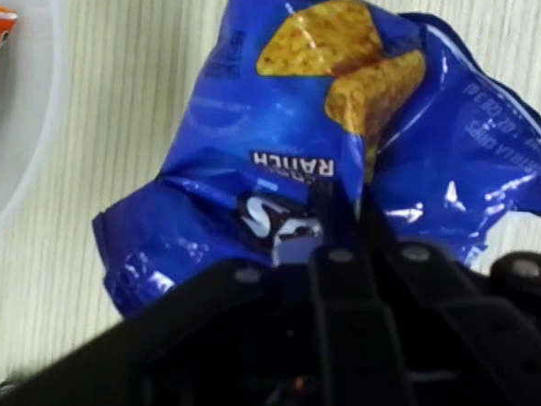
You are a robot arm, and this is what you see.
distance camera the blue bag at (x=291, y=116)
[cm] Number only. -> 15.5
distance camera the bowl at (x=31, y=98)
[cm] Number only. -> 26.5
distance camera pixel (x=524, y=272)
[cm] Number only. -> 12.4
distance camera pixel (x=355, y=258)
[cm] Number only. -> 12.9
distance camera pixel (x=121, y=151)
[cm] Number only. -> 30.3
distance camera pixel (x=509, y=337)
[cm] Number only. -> 10.0
